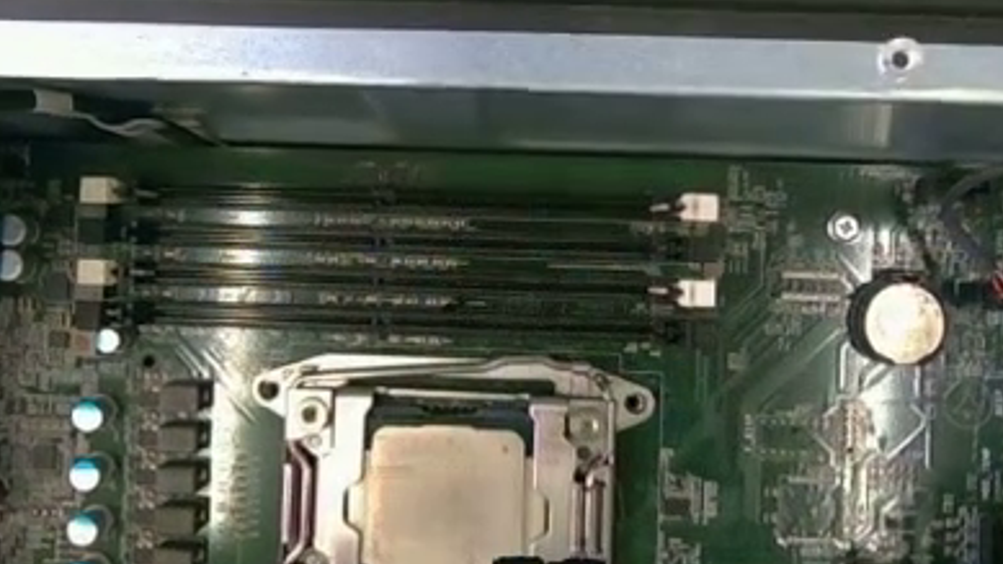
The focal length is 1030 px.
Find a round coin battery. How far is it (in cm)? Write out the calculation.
Location: (898, 320)
Opposite edges: (847, 319), (947, 319)
Apparent size = 947 - 847 = 100 px
True size ≈ 2.4 cm
Depth = focal length × true size / apparent size = 1030 × 2.4 / 100 = 24.7 cm
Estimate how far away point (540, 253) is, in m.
0.262
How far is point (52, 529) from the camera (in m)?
0.264
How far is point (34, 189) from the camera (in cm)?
26.9
